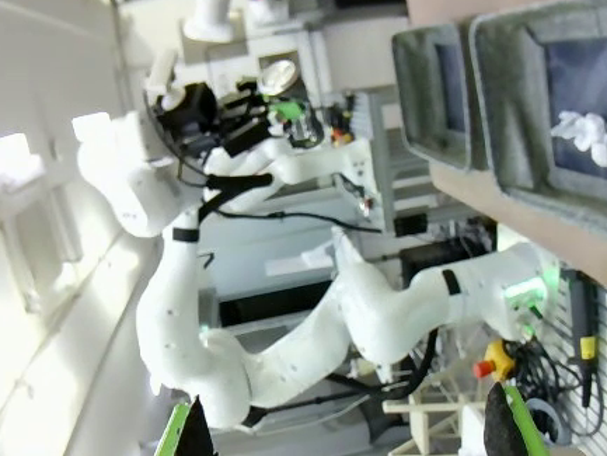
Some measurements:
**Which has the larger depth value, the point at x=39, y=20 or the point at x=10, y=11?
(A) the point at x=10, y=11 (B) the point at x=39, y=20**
(B) the point at x=39, y=20

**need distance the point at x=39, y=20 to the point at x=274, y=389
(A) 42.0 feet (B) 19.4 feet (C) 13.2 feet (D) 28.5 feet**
(C) 13.2 feet

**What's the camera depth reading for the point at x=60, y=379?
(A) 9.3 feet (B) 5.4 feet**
(A) 9.3 feet

